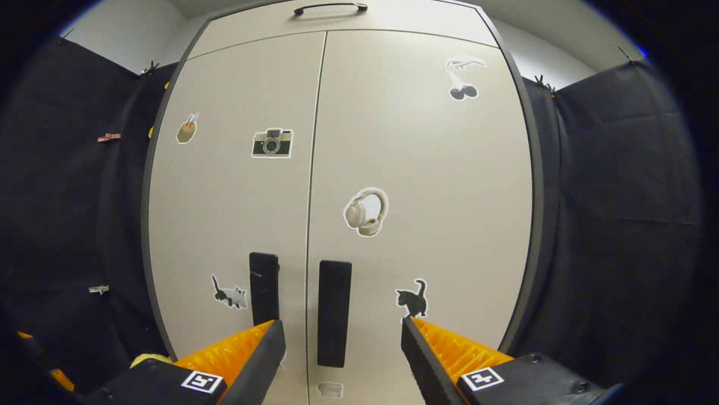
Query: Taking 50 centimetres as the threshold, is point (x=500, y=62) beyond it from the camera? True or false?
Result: False.
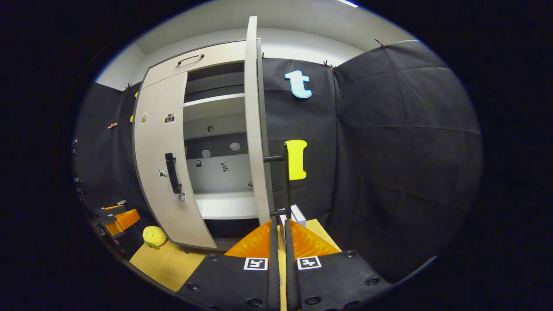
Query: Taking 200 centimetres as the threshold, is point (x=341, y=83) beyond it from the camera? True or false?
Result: False.
